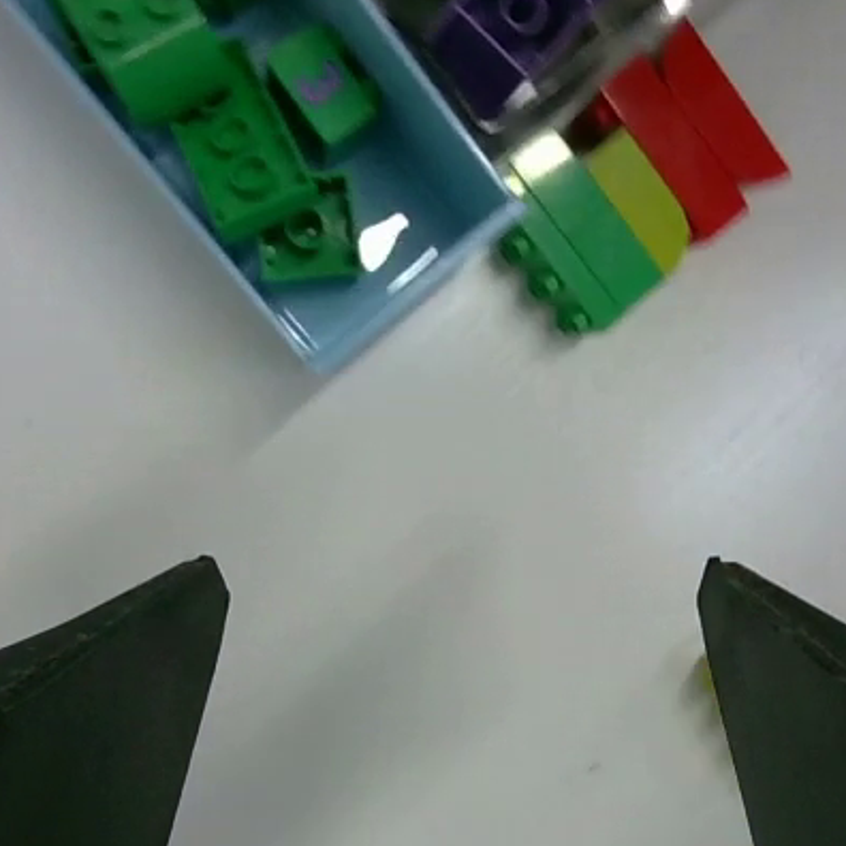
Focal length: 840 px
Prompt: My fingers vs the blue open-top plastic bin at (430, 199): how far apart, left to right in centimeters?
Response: Left by 1.5 centimeters

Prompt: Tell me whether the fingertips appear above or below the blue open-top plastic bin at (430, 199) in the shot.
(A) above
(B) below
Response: (B)

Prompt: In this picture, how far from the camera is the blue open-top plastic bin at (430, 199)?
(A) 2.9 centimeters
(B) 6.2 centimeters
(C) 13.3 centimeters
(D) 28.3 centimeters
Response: (D)

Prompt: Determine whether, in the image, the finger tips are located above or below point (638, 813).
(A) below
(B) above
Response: (B)

